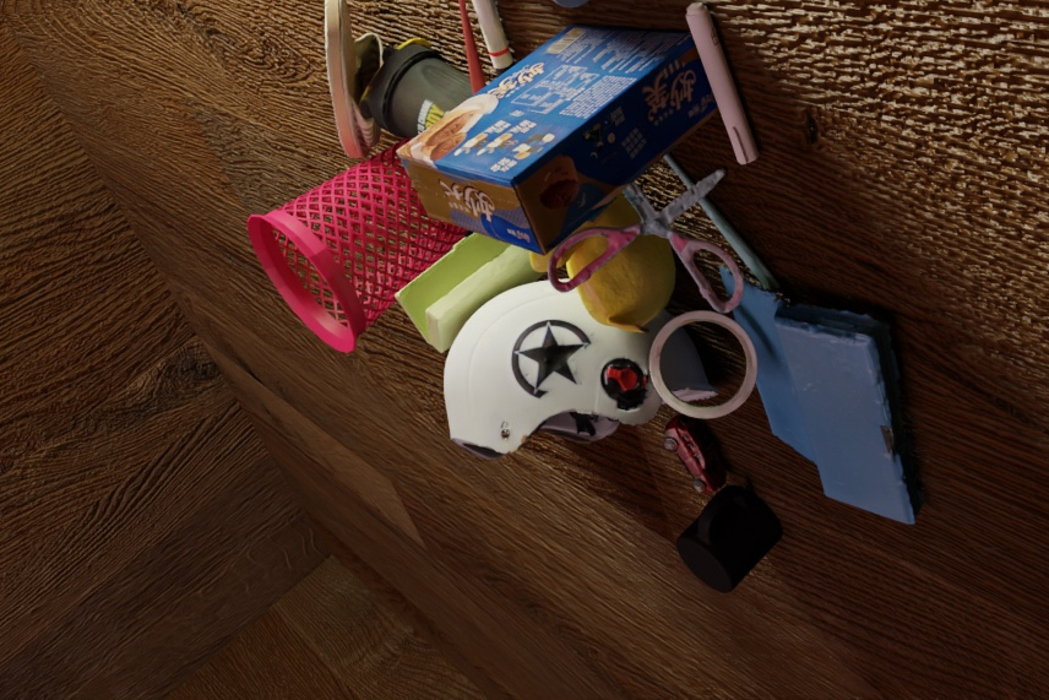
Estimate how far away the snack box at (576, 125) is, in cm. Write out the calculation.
Edges: (434, 216), (690, 33)
Actual size ≈ 24.6 cm
Size in pixels = √((690 − 434)² + (216 − 33)²) = 315 px
Focal length ≈ 1120 px
Distance from the camera = focal length × actual size ÷ size in pixels = 1120 × 24.6 ÷ 315 = 87.5 cm
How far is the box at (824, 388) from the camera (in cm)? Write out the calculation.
Edges: (748, 283), (914, 522)
Actual size ≈ 25.3 cm
Size in pixels = √((914 − 748)² + (522 − 283)²) = 291 px
Distance from the camera = focal length × actual size ÷ size in pixels = 1120 × 25.3 ÷ 291 = 97.4 cm
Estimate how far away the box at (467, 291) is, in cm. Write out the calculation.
Edges: (422, 336), (530, 252)
Actual size ≈ 14.2 cm
Size in pixels = √((530 − 422)² + (336 − 252)²) = 137 px
Distance from the camera = focal length × actual size ÷ size in pixels = 1120 × 14.2 ÷ 137 = 116.1 cm
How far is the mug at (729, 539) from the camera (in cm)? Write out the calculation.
Edges: (762, 499), (693, 574)
Actual size ≈ 11.0 cm
Size in pixels = √((762 − 693)² + (574 − 499)²) = 102 px
Distance from the camera = focal length × actual size ÷ size in pixels = 1120 × 11.0 ÷ 102 = 120.8 cm
